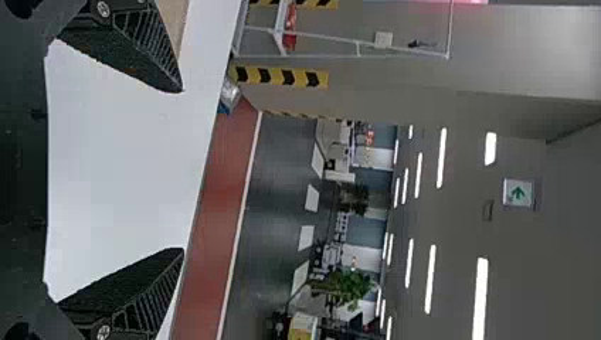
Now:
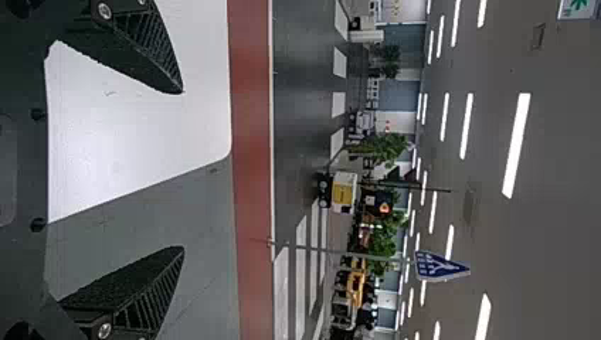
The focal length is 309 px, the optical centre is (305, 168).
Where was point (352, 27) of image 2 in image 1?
[327, 167]
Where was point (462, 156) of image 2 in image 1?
[427, 310]
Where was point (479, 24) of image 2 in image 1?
[438, 185]
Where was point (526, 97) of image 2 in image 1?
[484, 263]
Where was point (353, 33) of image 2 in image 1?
[328, 172]
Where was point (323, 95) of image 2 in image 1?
[292, 228]
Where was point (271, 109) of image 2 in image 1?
[235, 244]
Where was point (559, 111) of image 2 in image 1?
[516, 285]
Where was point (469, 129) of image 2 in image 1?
[433, 282]
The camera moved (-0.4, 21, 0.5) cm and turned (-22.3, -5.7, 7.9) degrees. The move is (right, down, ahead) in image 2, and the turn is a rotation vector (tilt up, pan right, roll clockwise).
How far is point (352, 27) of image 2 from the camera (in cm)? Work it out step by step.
Match in image 1: (327, 167)
Lens distortion: small
With the camera's turn undone = (327, 167) rotated by (22.3, 5.7, -7.9) degrees = (352, 34)
Parallax in y = 34 - 27 = 7 px, too small to triangulate
Depth ≈ 868.0 cm
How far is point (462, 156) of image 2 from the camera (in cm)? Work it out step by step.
Match in image 1: (427, 310)
Lens distortion: small
With the camera's turn undone = (427, 310) rotated by (22.3, 5.7, -7.9) degrees = (462, 165)
Parallax in y = 165 - 156 = 9 px, too small to triangulate
Depth ≈ 612.9 cm
